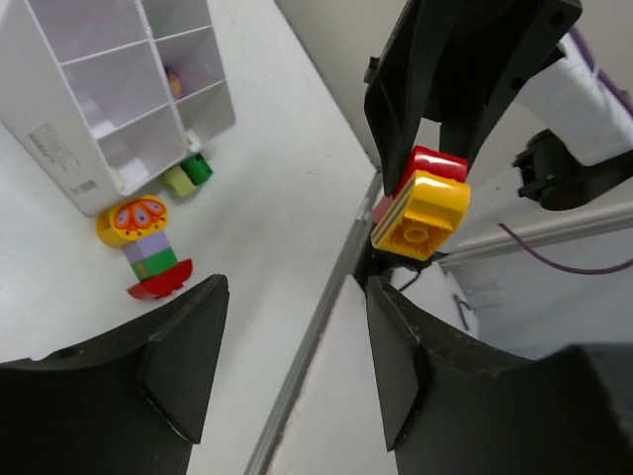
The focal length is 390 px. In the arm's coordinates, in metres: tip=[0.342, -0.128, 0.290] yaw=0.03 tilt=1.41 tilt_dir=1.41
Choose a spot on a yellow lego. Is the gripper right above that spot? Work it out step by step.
Yellow lego: at (427, 212)
Spot straight below the gripper: (48, 356)
Error right in the picture ≈ 0.071 m
Error up in the picture ≈ 0.052 m
Picture right, in the arm's axes = (cos(yaw), sin(yaw)) = (cos(0.03), sin(0.03)) = (1.000, 0.030)
Picture up, in the arm's axes = (-sin(yaw), cos(yaw)) = (-0.030, 1.000)
Move = error right * picture right + error up * picture up = 0.071 * (1.000, 0.030) + 0.052 * (-0.030, 1.000) = (0.069, 0.054) m
Target = tip + move = (0.342, -0.128) + (0.069, 0.054) = (0.411, -0.074) m
Length of the move = sqrt(0.069^2 + 0.054^2) = 0.088 m
Lined up (within 0.02 m)? 0.088 >= 0.02, so no
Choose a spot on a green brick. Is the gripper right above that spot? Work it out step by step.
Green brick: at (159, 262)
Spot straight below the gripper: (48, 356)
Error right in the picture ≈ 0.065 m
Error up in the picture ≈ 0.095 m
Picture right, in the arm's axes = (cos(yaw), sin(yaw)) = (cos(0.03), sin(0.03)) = (1.000, 0.030)
Picture up, in the arm's axes = (-sin(yaw), cos(yaw)) = (-0.030, 1.000)
Move = error right * picture right + error up * picture up = 0.065 * (1.000, 0.030) + 0.095 * (-0.030, 1.000) = (0.062, 0.097) m
Target = tip + move = (0.342, -0.128) + (0.062, 0.097) = (0.404, -0.031) m
Length of the move = sqrt(0.062^2 + 0.097^2) = 0.115 m
Lined up (within 0.02 m)? 0.115 >= 0.02, so no
